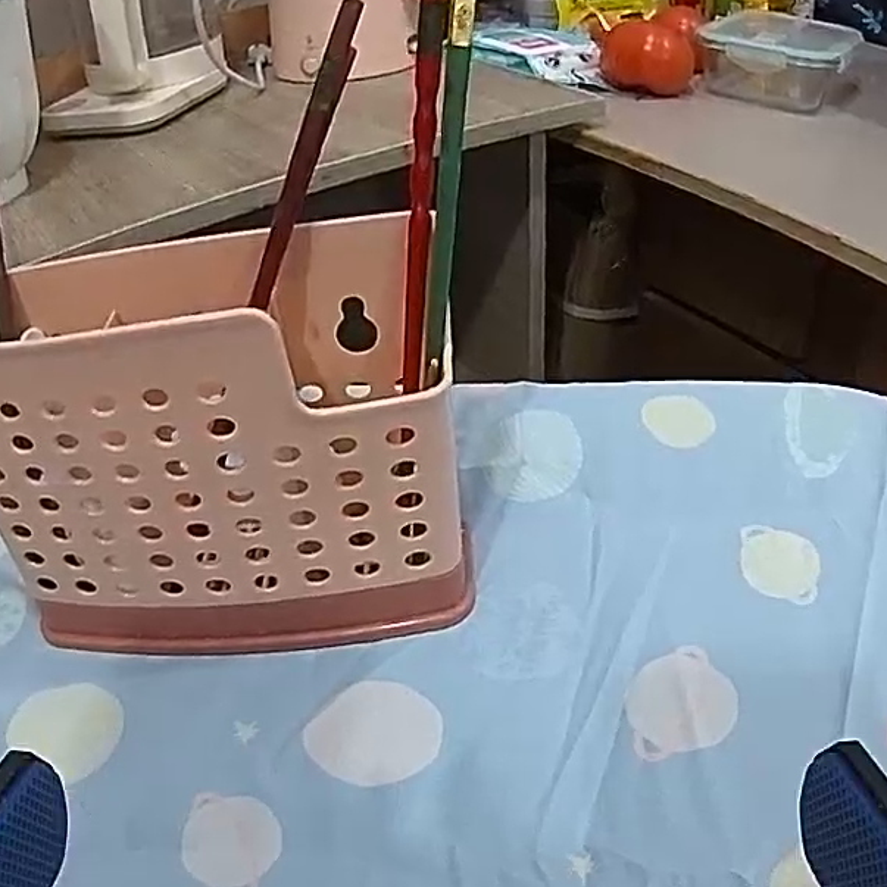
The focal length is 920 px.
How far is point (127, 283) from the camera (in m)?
0.322
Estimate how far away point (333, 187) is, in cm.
65.7
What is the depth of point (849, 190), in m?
0.620
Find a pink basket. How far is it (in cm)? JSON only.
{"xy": [196, 471], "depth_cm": 30.1}
